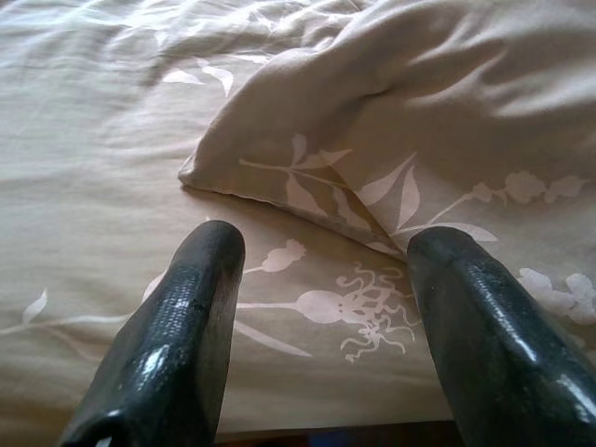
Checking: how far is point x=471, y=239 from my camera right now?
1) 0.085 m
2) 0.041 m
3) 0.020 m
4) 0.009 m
1) 0.085 m
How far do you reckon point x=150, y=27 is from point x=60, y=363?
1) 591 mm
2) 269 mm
2) 269 mm
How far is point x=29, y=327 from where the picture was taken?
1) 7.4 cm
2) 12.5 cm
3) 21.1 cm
3) 21.1 cm
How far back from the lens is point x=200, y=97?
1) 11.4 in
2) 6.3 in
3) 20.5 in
1) 11.4 in
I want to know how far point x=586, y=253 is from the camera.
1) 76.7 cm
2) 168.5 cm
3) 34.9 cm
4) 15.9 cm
4) 15.9 cm
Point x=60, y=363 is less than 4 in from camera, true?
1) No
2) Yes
1) No
